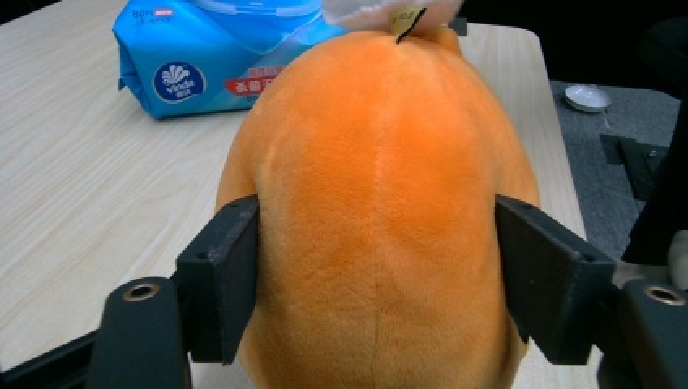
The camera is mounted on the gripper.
Camera distance of the surface at (630, 128)? No need to be exact.
Answer:
129 cm
For the log: distance between the surface at (494, 59) and the surface at (90, 182)? No need to be exact.
Answer:
35 cm
Ranking the surface at (372, 294) and the surface at (270, 70) by distance from the camera, which comes out farther?
Answer:
the surface at (270, 70)
What's the distance from my viewpoint to the surface at (528, 51)? No need to be exact.
Answer:
34 cm
